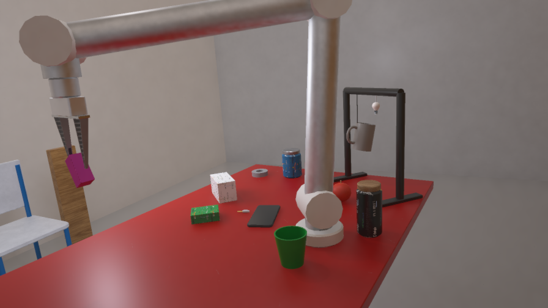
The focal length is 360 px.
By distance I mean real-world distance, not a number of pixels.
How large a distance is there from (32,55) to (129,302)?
1.721 feet

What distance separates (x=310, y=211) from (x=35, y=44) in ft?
2.219

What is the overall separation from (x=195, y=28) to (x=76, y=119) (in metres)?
0.313

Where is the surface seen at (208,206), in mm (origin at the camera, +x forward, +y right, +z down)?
(1136, -210, 169)

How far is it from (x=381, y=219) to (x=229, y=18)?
608mm

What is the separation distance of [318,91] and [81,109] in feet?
1.697

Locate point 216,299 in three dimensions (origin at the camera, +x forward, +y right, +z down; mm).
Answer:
(709, -115, 291)

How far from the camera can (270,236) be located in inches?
38.07

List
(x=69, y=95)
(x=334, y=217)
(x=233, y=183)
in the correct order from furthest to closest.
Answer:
(x=233, y=183), (x=334, y=217), (x=69, y=95)

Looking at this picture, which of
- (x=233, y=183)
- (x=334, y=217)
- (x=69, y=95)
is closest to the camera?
(x=69, y=95)

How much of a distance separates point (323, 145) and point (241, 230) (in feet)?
1.182

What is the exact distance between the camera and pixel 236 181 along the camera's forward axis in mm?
1486

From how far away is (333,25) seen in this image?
2.616ft

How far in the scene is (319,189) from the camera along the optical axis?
875 millimetres

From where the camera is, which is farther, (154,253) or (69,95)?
(154,253)

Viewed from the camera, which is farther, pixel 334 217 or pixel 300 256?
pixel 334 217

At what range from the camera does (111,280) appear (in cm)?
80.6

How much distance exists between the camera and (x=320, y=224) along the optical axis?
87.7cm

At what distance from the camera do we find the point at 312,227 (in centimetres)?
90.3

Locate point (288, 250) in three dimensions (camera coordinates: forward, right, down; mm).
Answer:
(782, 32, 213)

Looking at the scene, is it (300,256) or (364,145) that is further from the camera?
(364,145)

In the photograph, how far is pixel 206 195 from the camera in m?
1.337

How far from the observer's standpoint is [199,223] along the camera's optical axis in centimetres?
108.3
